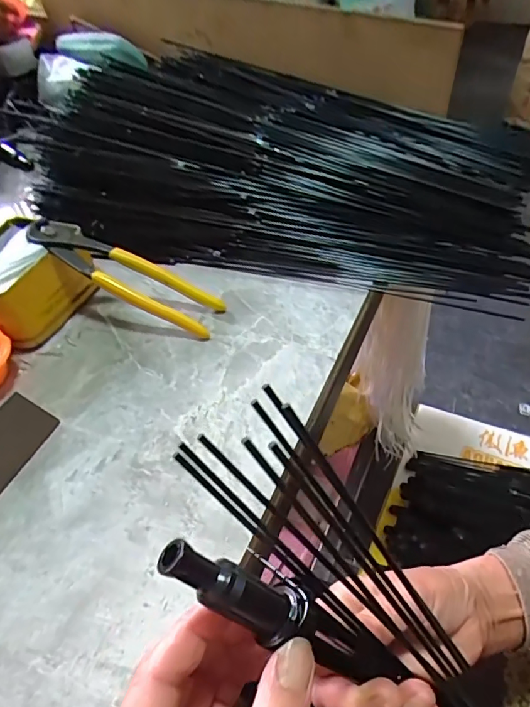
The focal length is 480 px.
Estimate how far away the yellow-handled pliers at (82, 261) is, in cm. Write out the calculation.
Opposite edges: (35, 221), (220, 313)
Physical span across the view: about 18.0 cm
Span in the image = sqrt((220 - 35)^2 + (313 - 221)^2) = 207 px
Depth = focal length * physical span / span in the image = 480 * 18.0 / 207 = 41.7 cm
